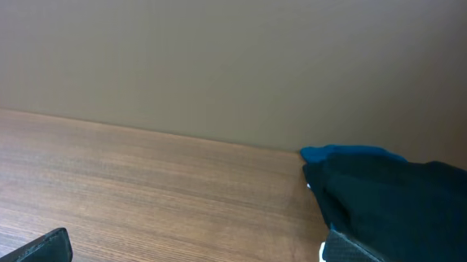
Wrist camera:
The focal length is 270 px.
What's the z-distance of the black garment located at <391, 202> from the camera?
Roughly 0.309 m.
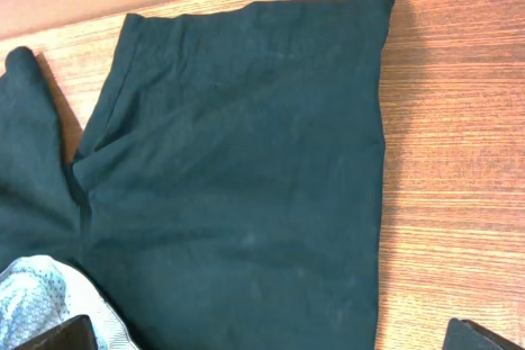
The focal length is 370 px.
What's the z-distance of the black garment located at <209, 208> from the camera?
Roughly 0.307 m.
